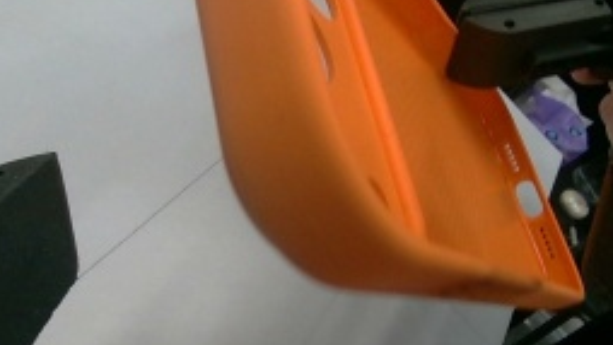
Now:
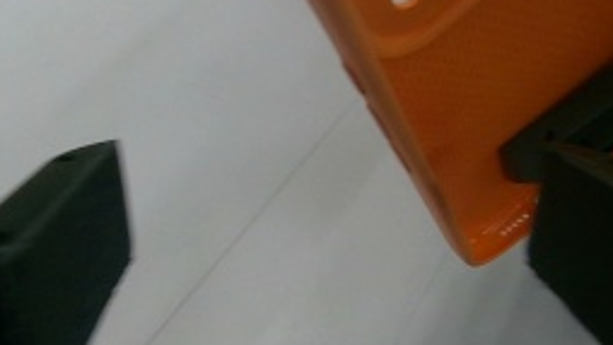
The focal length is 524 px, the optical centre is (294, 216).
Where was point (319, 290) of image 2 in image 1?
[195, 327]
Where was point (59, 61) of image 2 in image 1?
out of view
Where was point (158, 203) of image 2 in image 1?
hidden
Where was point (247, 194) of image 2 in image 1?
[129, 200]
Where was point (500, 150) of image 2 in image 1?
moved
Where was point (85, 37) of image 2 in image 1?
out of view
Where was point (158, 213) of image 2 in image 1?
hidden
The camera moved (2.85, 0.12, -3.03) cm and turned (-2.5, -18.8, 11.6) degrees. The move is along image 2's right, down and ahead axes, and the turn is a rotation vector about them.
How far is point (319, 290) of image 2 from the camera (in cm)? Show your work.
Same point in image 1: (195, 327)
Lens distortion: small
With the camera's turn undone = (195, 327) rotated by (2.5, 18.8, -11.6) degrees = (389, 303)
Shift in x = 389 - 319 = 70 px
Pixels from centre = 389 - 294 = 95 px
Depth = (focal length * move right - pixels from centre * move ahead) / shift = (524 * 2.85 - 95 * (-3.03)) / 70 = (1493.4 - (-287.85)) / 70 = 1781.25 / 70 = 25.4 cm
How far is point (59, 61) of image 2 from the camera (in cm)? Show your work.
Same point in image 1: out of view, so can't triangulate
Depth by eye ~ 29.0 cm
